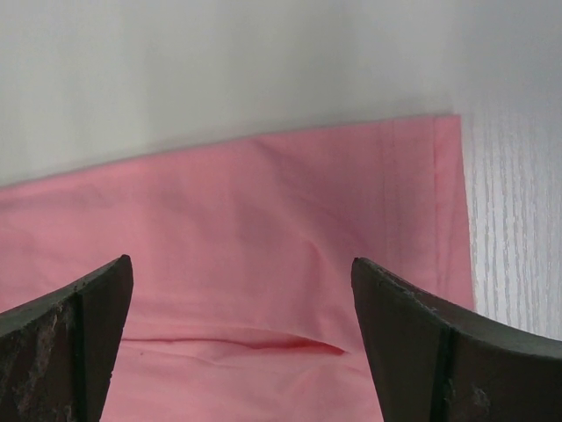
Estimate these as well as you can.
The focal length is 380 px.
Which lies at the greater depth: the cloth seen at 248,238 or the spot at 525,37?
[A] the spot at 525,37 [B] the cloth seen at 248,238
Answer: [B] the cloth seen at 248,238
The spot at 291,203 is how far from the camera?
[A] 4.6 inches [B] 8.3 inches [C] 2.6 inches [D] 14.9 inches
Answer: [B] 8.3 inches
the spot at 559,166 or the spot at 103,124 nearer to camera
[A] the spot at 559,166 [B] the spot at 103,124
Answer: [A] the spot at 559,166
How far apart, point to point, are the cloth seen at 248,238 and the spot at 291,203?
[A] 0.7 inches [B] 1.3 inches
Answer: [B] 1.3 inches
